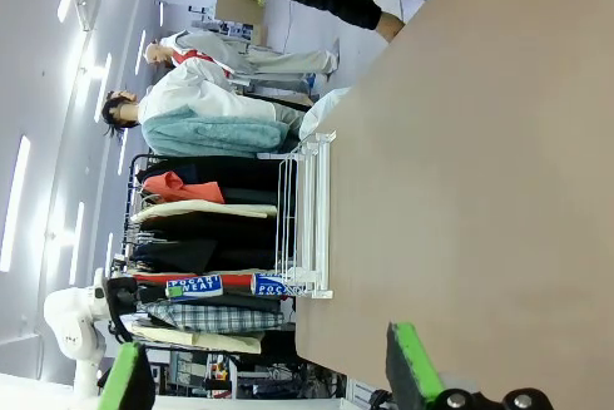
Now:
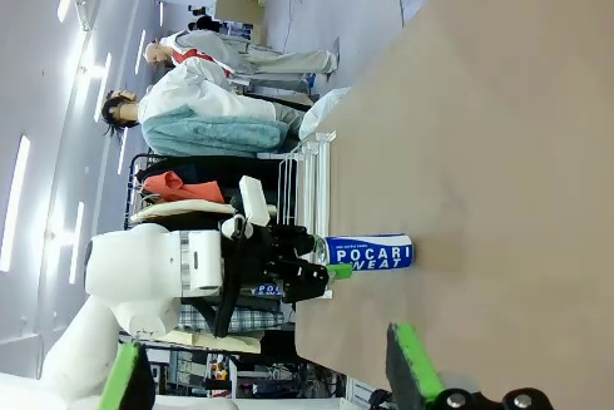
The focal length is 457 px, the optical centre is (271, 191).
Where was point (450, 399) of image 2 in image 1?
on the gripper
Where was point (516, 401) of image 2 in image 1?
on the gripper
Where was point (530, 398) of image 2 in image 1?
on the gripper
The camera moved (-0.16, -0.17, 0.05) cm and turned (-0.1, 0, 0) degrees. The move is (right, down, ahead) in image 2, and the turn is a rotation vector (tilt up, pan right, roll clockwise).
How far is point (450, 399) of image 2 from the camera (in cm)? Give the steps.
Match in image 1: it moves with the camera, so can't triangulate
Depth ≈ 9.4 cm
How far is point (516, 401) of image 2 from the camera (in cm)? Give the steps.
Match in image 1: it moves with the camera, so can't triangulate
Depth ≈ 8.7 cm
